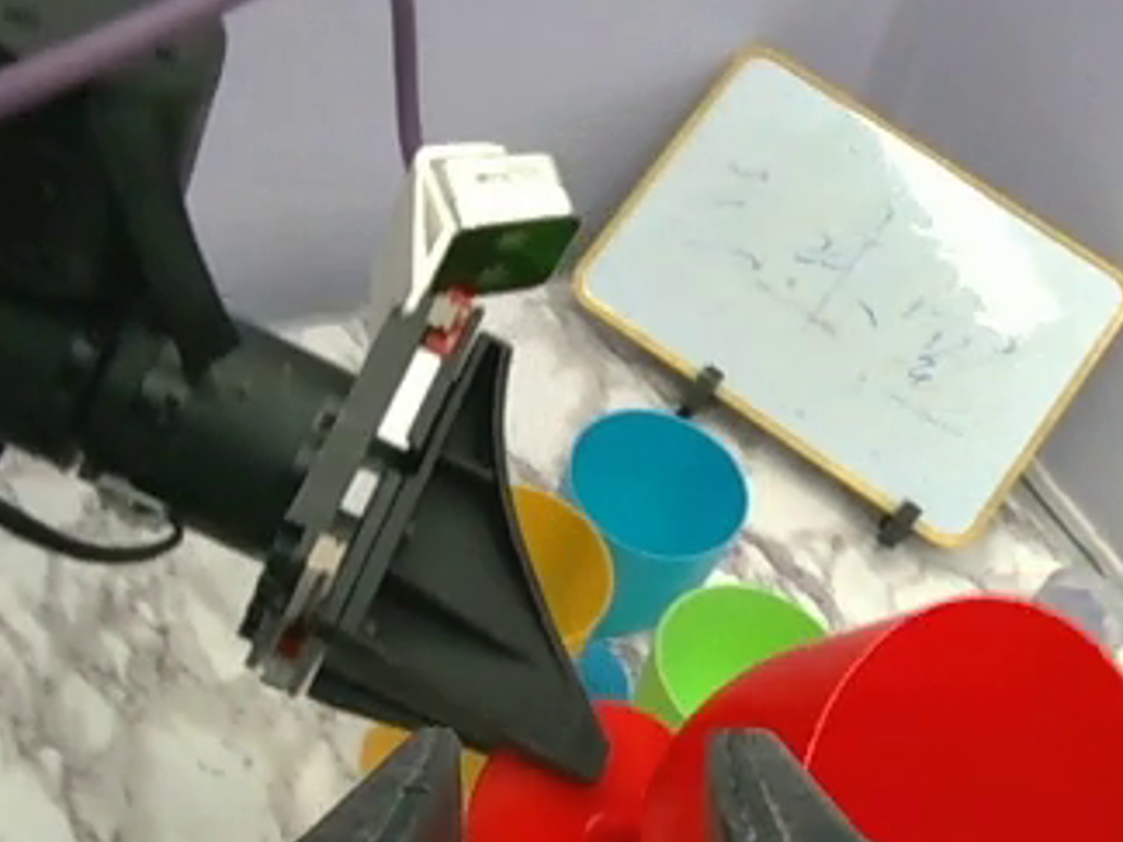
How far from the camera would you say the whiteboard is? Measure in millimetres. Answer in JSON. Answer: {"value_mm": 849}
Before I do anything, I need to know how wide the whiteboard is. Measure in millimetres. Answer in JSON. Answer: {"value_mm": 209}
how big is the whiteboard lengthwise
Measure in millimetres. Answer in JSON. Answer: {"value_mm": 299}
